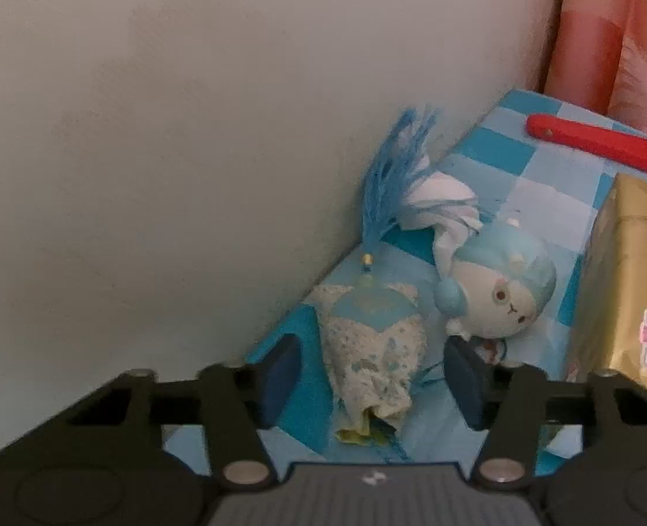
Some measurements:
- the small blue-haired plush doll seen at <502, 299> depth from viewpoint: 6 in.
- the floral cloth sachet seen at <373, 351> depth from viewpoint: 6 in.
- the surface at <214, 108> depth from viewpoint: 5 in.
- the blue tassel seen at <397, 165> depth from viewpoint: 9 in.
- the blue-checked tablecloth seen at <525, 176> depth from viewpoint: 11 in.
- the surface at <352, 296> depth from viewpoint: 6 in.
